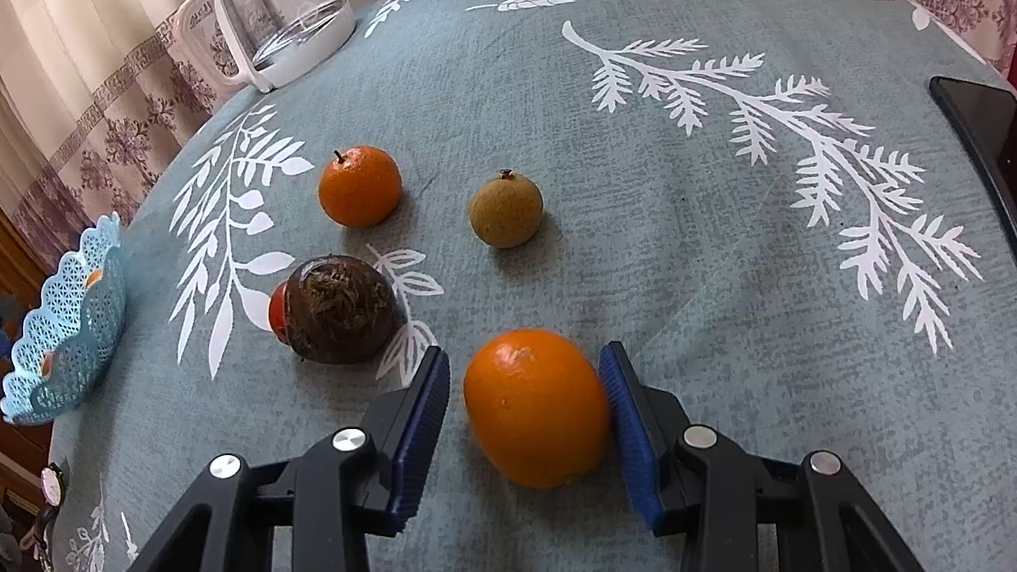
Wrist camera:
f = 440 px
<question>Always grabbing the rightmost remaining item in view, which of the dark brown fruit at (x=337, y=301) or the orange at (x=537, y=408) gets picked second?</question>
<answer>the dark brown fruit</answer>
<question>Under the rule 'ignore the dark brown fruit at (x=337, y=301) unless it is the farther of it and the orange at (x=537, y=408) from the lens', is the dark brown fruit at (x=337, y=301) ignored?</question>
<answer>no</answer>
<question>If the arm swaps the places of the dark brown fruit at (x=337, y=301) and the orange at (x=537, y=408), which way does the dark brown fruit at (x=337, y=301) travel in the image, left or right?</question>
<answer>right</answer>
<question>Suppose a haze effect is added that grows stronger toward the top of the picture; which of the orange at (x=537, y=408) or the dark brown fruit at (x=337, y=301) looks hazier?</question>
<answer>the dark brown fruit</answer>
